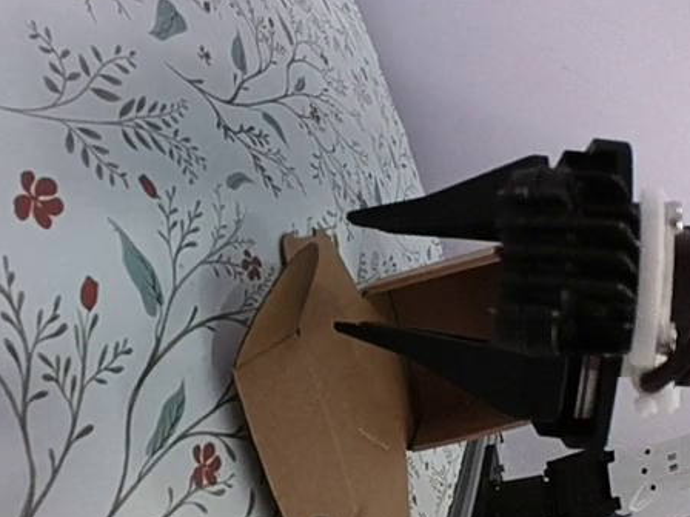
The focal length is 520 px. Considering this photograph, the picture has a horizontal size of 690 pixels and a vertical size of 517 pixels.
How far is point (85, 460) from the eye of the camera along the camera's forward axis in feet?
0.370

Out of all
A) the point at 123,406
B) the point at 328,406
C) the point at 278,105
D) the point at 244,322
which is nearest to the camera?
the point at 123,406

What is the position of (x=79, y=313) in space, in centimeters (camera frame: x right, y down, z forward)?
(-7.0, 1.4, 12.6)

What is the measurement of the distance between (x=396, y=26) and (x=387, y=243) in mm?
396

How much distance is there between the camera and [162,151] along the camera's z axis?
17.9 centimetres

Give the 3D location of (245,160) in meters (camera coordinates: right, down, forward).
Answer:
(-0.045, -0.045, 0.235)

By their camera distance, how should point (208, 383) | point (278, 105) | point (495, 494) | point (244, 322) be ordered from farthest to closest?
point (495, 494), point (278, 105), point (244, 322), point (208, 383)

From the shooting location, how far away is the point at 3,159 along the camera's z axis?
11.4cm

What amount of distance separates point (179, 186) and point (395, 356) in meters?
0.186

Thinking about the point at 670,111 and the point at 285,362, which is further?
the point at 670,111

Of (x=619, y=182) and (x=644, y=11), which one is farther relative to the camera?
(x=644, y=11)

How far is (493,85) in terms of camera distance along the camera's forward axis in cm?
64.3

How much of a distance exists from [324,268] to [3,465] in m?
0.193

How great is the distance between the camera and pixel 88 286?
0.131 m

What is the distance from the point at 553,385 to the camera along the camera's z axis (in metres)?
0.153

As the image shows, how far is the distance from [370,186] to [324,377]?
21.5 centimetres

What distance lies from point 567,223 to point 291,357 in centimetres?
14.8

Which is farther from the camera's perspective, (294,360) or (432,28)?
(432,28)

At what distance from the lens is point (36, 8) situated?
13.3 cm

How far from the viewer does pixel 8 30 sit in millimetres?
121

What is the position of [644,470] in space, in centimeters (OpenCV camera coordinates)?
(28.9, 19.6, 41.7)

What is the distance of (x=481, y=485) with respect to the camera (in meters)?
0.490

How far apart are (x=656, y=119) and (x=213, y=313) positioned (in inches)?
25.01
